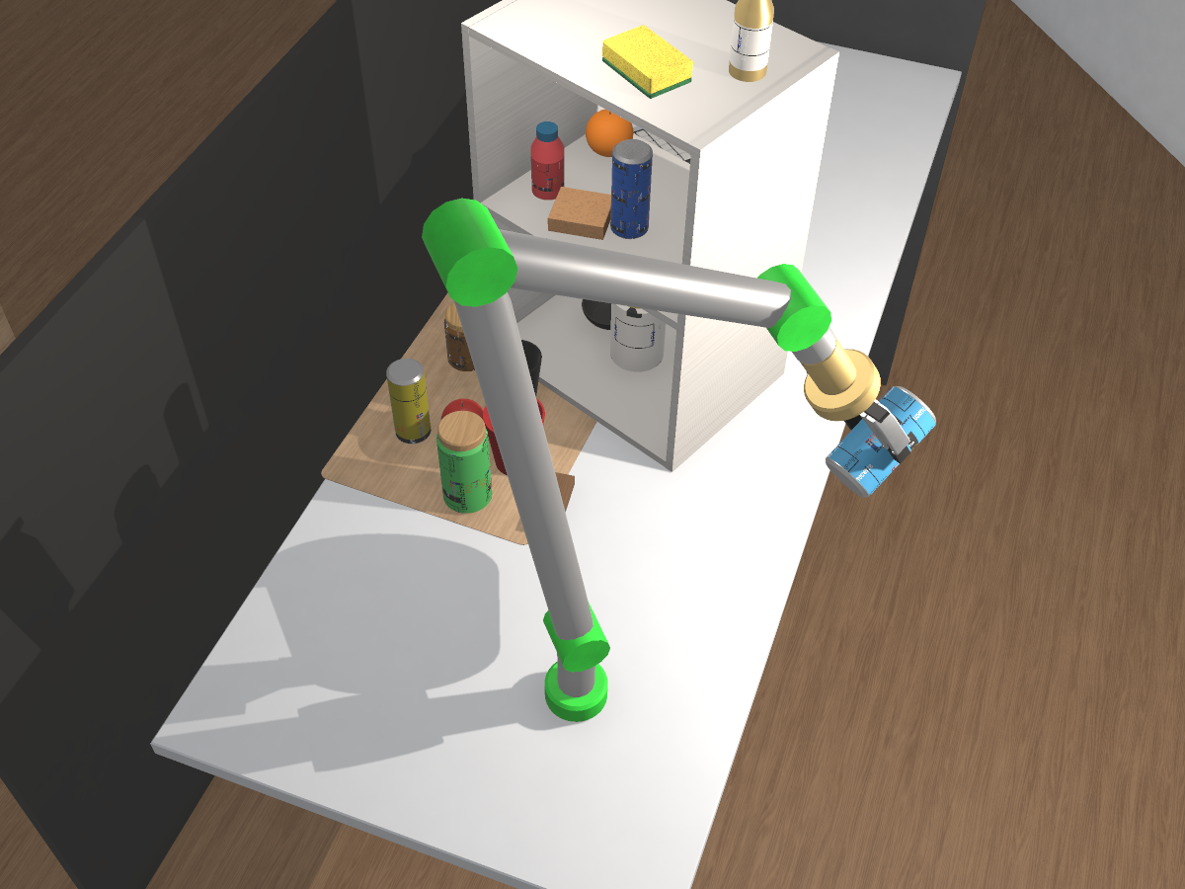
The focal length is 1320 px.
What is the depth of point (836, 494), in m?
3.062
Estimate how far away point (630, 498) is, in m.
1.895
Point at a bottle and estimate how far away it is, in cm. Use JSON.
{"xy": [547, 162], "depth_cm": 182.7}
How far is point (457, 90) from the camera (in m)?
2.790
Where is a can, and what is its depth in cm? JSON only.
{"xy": [631, 189], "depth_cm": 175.2}
